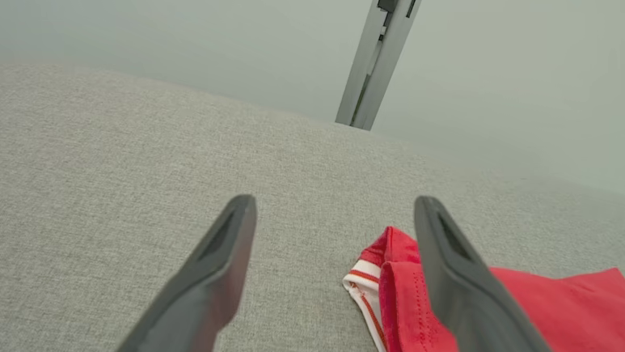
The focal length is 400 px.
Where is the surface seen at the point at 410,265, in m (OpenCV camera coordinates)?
(0.055, 0.049, 0.216)

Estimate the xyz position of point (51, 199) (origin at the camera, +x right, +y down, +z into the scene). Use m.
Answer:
(-0.161, 0.015, 0.244)

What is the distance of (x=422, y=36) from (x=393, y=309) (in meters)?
0.614

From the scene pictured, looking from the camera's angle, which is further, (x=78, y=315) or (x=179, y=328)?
(x=78, y=315)

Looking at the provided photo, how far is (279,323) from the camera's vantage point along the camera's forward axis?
0.704ft

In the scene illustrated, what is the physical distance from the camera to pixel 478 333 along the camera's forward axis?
2.64 inches

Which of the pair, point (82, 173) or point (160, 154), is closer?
point (82, 173)

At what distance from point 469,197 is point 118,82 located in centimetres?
37.8

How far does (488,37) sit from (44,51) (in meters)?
0.780

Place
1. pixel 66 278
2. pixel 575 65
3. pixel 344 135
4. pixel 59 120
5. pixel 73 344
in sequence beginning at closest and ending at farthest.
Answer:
pixel 73 344, pixel 66 278, pixel 59 120, pixel 344 135, pixel 575 65

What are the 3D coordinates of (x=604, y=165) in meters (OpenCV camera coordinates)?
(0.670, -0.024, 0.871)

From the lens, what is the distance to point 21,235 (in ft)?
0.716

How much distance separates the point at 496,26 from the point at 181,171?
0.649m

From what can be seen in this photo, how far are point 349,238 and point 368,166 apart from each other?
11.5 cm

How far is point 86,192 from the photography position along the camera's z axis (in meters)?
0.256

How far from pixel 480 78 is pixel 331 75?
0.946 ft

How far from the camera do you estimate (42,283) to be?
198mm

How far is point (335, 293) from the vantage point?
0.240 metres

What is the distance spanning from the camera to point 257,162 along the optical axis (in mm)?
336

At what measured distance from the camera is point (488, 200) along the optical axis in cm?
38.6

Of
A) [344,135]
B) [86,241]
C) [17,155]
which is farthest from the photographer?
[344,135]

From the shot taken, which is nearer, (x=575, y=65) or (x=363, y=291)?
(x=363, y=291)

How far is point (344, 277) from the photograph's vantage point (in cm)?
25.0
